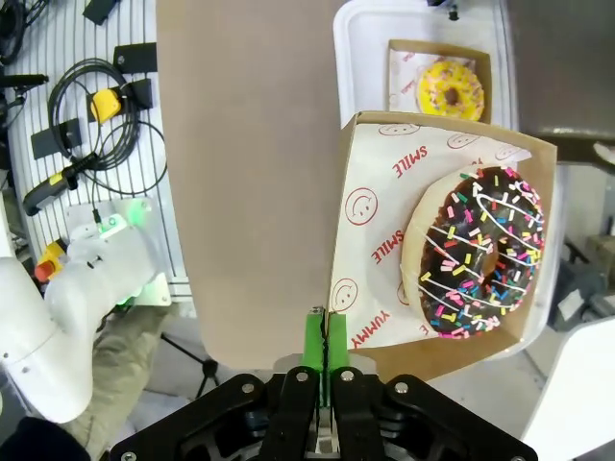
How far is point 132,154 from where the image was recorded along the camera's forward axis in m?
0.617

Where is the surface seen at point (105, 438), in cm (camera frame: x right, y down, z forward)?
(-62.4, 61.4, 81.5)

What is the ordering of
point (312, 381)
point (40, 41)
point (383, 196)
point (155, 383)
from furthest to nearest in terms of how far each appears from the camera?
point (155, 383), point (40, 41), point (383, 196), point (312, 381)

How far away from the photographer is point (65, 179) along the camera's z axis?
1.929ft

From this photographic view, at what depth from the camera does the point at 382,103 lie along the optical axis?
0.431m

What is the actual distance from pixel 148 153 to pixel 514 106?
641mm

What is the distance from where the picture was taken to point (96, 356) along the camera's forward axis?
3.348 ft

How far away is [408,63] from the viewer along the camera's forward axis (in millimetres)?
407

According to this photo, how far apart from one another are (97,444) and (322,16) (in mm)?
1165

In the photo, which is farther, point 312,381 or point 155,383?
point 155,383

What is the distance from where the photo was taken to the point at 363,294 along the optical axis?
0.621 ft

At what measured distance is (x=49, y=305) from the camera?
424 millimetres

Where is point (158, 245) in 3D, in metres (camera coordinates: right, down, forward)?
(-0.312, 0.014, 0.679)

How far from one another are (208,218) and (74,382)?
1.036ft

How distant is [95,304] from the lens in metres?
0.479

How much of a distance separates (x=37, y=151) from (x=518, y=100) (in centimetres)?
92.7

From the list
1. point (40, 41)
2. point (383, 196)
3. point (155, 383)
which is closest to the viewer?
point (383, 196)

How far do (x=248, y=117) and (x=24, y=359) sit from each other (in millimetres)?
443

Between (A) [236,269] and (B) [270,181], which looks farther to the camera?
(A) [236,269]

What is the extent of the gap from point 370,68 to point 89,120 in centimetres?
55.3

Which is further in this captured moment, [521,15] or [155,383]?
[155,383]

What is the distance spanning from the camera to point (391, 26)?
0.389m

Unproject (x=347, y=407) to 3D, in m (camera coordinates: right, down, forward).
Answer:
(0.011, 0.047, 0.090)
